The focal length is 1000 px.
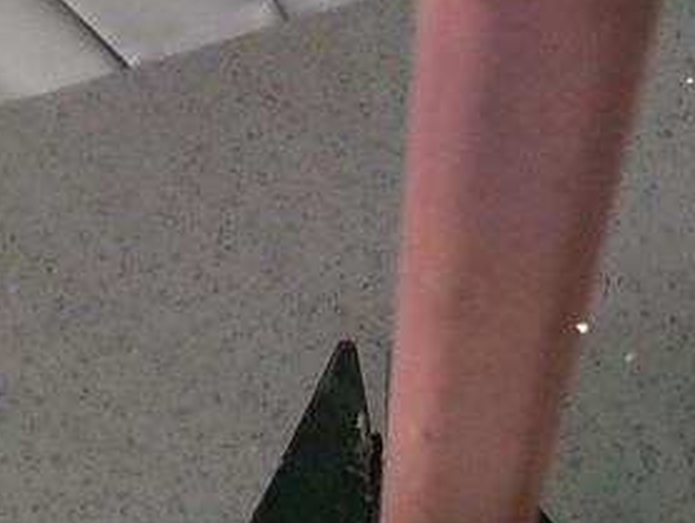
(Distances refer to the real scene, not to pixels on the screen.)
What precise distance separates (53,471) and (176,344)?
67 millimetres

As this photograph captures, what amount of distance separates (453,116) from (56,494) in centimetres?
36.6

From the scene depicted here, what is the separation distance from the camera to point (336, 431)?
85 millimetres

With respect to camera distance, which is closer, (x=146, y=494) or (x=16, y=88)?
(x=146, y=494)

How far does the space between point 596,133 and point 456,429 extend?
0.019m

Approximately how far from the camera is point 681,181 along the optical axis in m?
0.344

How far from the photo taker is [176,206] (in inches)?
16.49

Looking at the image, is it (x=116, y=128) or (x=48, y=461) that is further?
(x=116, y=128)

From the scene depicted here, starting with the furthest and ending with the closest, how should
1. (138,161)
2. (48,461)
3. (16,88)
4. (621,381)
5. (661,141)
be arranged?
1. (16,88)
2. (138,161)
3. (48,461)
4. (661,141)
5. (621,381)

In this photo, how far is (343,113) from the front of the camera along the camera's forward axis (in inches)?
16.03

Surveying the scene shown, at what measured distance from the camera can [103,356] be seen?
400 millimetres

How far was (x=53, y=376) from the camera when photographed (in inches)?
15.94

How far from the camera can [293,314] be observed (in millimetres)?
377

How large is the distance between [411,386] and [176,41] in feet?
1.360

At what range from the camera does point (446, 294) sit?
0.169 ft

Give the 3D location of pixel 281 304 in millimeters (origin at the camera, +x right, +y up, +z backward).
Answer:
(-26, -15, -381)

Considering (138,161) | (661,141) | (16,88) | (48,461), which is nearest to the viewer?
(661,141)

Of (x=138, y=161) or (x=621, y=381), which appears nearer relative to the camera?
(x=621, y=381)

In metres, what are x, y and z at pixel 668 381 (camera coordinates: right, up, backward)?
(0.097, -0.036, -0.318)

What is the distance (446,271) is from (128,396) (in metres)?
0.352

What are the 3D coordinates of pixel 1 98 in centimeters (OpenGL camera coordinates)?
(-17.4, 8.1, -48.3)

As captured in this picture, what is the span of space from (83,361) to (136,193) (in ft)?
0.252

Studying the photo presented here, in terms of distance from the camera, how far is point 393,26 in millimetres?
418
